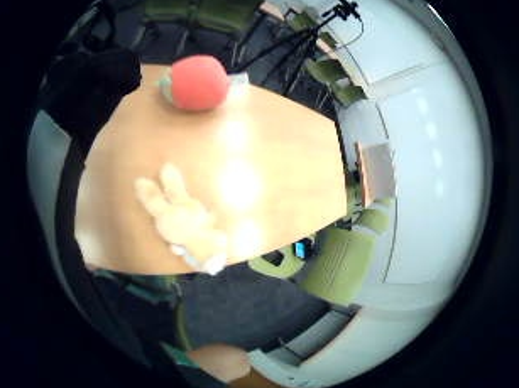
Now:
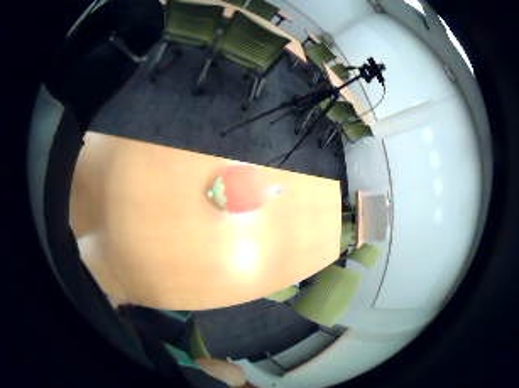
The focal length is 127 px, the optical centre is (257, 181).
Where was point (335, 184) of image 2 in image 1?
[329, 122]
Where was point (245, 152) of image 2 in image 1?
hidden
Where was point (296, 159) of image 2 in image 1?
hidden
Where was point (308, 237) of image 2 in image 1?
[304, 172]
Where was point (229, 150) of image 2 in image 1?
hidden
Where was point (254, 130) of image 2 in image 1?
hidden
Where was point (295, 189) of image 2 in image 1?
[277, 110]
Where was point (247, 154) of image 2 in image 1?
hidden
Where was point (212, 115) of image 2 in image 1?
hidden
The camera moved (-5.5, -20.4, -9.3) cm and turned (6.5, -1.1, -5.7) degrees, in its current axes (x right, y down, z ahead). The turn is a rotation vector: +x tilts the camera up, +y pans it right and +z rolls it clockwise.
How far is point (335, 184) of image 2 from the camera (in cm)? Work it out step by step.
In image 1: (329, 122)
Lens distortion: too large to triangulate
Depth ~ 63.9 cm
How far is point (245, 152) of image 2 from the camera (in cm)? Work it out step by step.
In image 1: hidden, so can't triangulate
Depth ~ 121.0 cm
